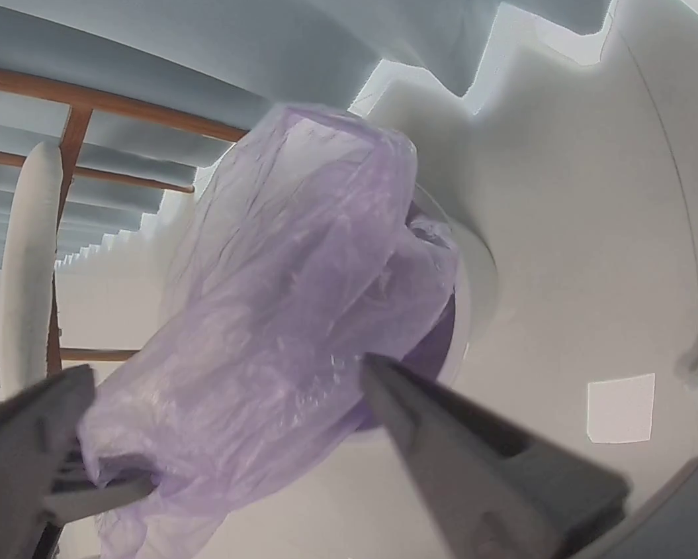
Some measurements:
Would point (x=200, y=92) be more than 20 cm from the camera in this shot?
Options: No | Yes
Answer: Yes
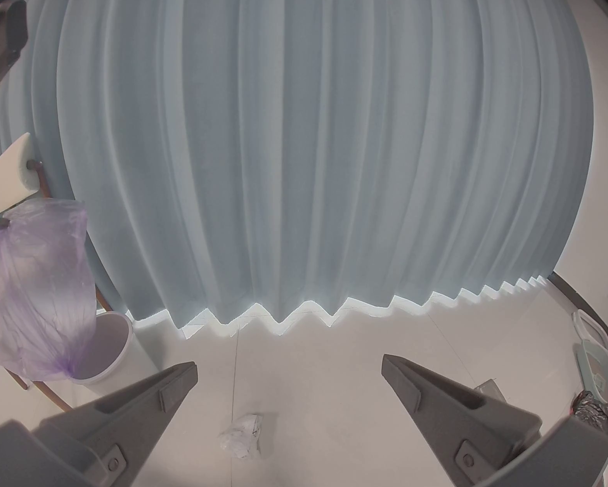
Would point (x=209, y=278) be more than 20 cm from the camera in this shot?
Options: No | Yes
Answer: Yes
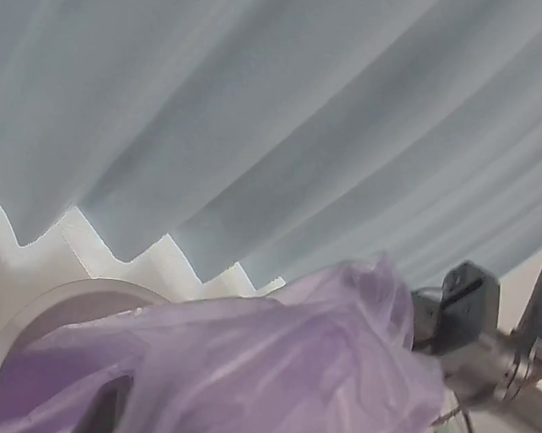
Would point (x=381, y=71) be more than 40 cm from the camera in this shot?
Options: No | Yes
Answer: Yes
